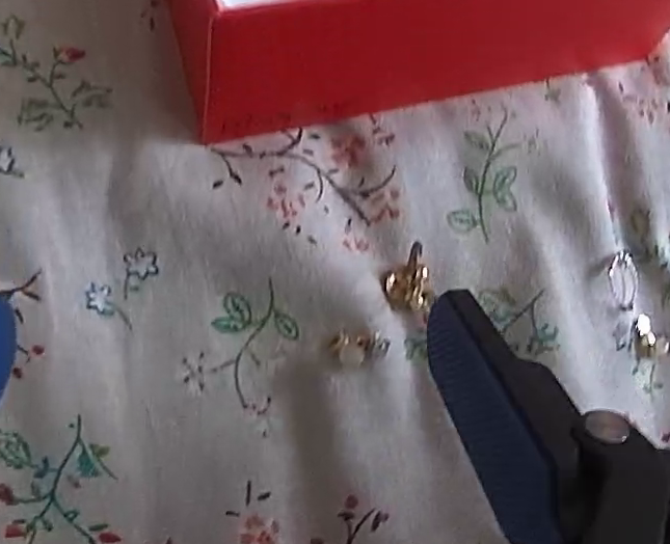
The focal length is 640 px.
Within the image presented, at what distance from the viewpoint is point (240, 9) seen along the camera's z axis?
0.123 meters

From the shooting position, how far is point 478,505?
0.538 feet

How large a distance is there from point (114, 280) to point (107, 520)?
0.206 feet

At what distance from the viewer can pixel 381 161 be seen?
7.28 inches

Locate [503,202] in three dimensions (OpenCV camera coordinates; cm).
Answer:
(5.3, -2.0, 19.4)

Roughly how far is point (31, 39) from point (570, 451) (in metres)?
0.173

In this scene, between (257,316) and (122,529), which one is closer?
(122,529)

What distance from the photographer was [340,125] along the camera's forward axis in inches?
7.37

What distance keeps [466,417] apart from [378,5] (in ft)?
0.298

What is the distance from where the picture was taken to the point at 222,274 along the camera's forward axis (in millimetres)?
166

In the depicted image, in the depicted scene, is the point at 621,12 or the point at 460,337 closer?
the point at 460,337

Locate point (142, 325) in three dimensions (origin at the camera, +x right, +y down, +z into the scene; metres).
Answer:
(-0.048, 0.015, 0.158)

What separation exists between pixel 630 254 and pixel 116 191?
0.163 m

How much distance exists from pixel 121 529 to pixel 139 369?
0.042 m

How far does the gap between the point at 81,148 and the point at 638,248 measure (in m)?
0.179

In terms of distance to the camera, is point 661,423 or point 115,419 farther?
point 661,423

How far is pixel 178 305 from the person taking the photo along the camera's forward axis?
0.530 ft

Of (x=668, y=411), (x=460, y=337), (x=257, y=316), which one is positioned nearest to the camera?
(x=460, y=337)

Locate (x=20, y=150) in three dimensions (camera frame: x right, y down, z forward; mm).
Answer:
(-85, -31, 155)

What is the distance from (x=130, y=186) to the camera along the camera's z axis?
164mm

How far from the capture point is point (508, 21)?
162 mm

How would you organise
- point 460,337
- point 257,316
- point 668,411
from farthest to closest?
point 668,411 > point 257,316 > point 460,337

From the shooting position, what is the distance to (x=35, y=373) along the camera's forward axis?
0.146m
